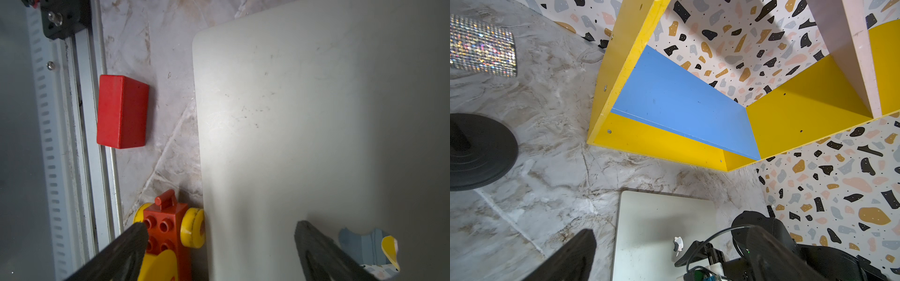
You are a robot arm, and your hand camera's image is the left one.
From the viewpoint of this shot, is the point at column 286, row 46 under 6.4 centimetres away?
no

What's the depth of the laptop lid at column 292, row 121 in this frame?
11.0 centimetres

Estimate the distance from the camera to the point at column 54, row 150.
20.6 centimetres

Tell me which of the point at column 228, row 182 and the point at column 86, row 202 sits nearer to the lens.
the point at column 228, row 182

Give me the range from the camera to the point at column 207, row 139.
13.1 centimetres

